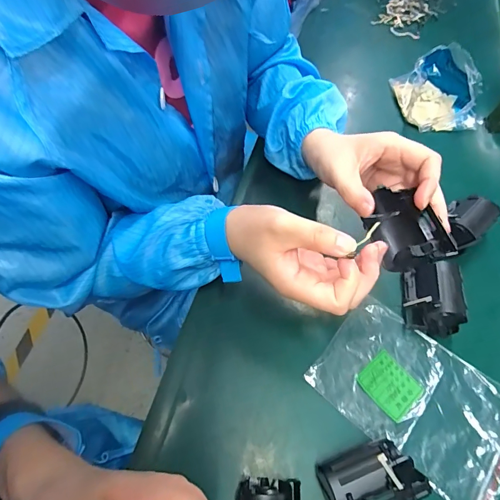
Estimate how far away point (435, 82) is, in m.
0.485
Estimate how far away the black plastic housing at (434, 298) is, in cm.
36.5
